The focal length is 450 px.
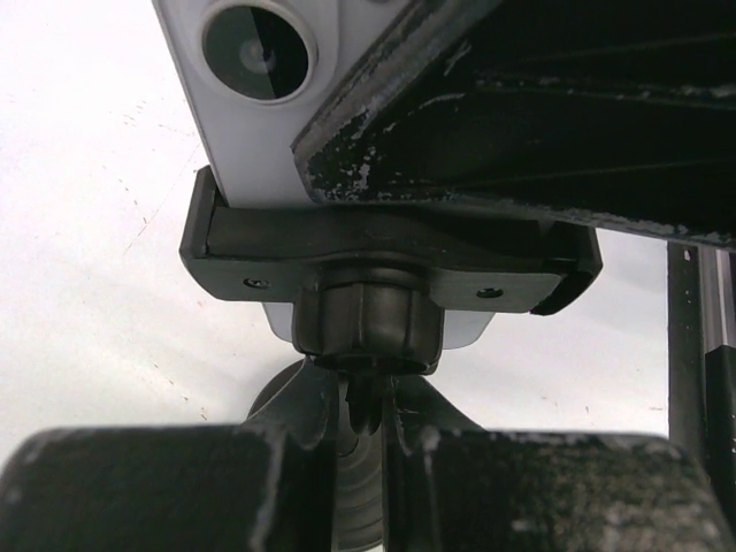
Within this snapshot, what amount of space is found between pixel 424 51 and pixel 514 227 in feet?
0.152

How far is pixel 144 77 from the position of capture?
1.365 ft

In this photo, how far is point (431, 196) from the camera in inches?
3.41

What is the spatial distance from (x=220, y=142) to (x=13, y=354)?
28.1 centimetres

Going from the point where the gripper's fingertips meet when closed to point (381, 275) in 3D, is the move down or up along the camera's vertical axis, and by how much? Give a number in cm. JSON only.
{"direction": "up", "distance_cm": 1.9}

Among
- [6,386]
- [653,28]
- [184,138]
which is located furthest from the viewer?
[184,138]

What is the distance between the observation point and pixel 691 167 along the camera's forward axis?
7.3 cm

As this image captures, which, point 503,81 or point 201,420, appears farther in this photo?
point 201,420

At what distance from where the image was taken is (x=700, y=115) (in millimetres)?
68

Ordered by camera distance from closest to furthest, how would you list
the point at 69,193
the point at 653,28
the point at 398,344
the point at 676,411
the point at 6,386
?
1. the point at 653,28
2. the point at 398,344
3. the point at 6,386
4. the point at 676,411
5. the point at 69,193

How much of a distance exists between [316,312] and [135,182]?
0.323 m

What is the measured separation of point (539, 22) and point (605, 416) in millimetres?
298

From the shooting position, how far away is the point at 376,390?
0.096m

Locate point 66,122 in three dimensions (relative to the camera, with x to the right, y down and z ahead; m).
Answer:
(-0.260, -0.134, 0.378)

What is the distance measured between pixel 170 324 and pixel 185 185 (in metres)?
0.122

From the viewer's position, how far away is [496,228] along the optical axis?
0.324ft

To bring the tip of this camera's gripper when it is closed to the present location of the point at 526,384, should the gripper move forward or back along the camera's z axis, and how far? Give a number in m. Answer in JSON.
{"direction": "forward", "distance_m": 0.153}

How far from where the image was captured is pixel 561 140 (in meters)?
0.074

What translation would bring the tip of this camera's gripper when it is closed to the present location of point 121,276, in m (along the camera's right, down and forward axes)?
(-0.173, -0.020, 0.162)

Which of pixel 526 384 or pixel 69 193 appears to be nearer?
pixel 526 384

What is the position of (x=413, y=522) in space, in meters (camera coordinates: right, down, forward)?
(0.003, 0.019, 0.035)

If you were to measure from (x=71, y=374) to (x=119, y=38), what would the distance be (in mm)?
346

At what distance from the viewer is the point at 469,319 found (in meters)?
0.139

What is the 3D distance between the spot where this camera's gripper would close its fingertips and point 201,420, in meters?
0.171

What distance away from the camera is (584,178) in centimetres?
7.7

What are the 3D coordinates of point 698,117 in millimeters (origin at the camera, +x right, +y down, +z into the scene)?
(50, -25, 68)

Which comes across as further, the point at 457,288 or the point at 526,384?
the point at 526,384
